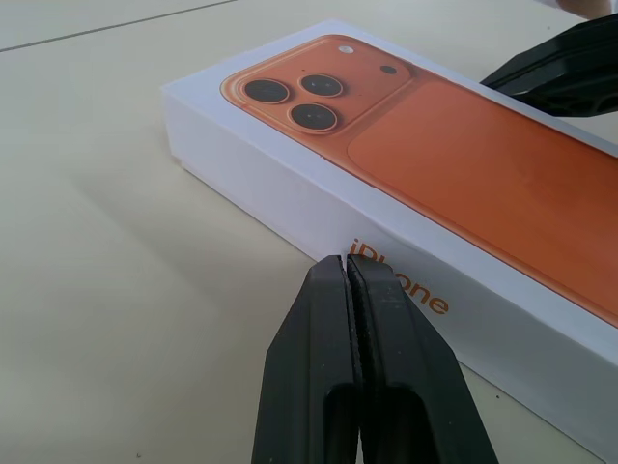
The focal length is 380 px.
Between the surface at (518, 96) and the surface at (529, 101), the distance is 0.006m.
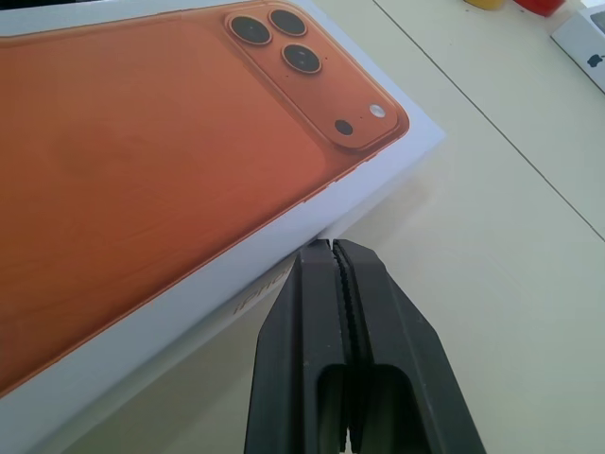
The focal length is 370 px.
Between the surface at (445, 198) and the surface at (237, 25), the distance is 0.122m.
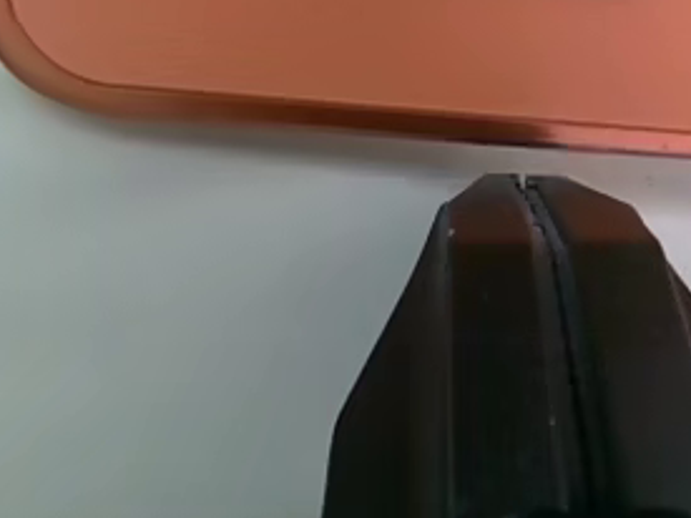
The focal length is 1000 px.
Between the surface at (677, 350) and the surface at (337, 76), the distance is 0.041m.
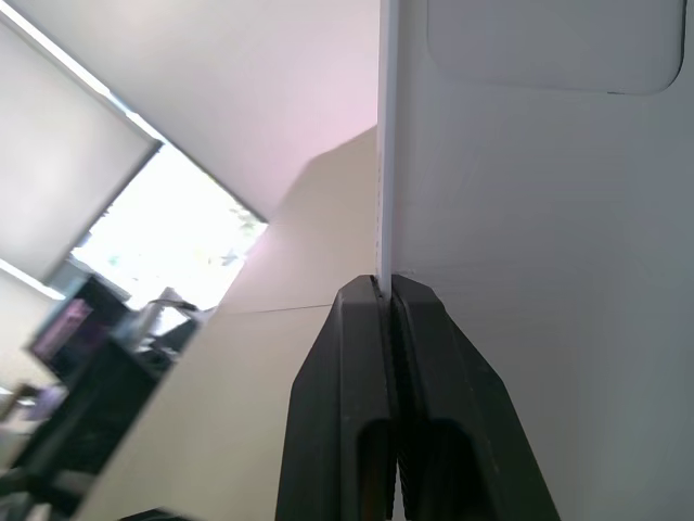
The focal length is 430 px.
Between the surface at (413, 211) and the surface at (440, 340), the distance is 0.039m.
